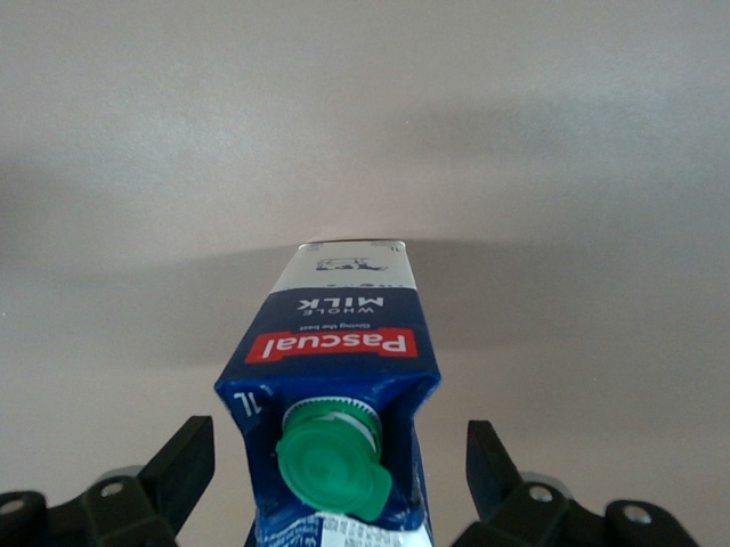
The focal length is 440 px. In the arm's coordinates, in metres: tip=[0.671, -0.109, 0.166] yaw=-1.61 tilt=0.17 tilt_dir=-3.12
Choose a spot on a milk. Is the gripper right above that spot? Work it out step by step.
Milk: pixel (342, 342)
Where the gripper would land: (340, 445)
Offset right in the picture ≈ 0.002 m
Offset up in the picture ≈ 0.043 m
Picture right, in the arm's axes = (cos(yaw), sin(yaw)) = (cos(-1.61), sin(-1.61)) = (-0.039, -0.999)
Picture up, in the arm's axes = (-sin(yaw), cos(yaw)) = (0.999, -0.039)
Move = offset right × picture right + offset up × picture up = 0.002 × (-0.039, -0.999) + 0.043 × (0.999, -0.039) = (0.043, -0.004) m
Target = tip + move = (0.671, -0.109) + (0.043, -0.004) = (0.714, -0.113) m
Length of the move = √(0.043² + (-0.004)²) = 0.043 m
Lined up (within 0.02 m)? 0.043 ≥ 0.02, so no
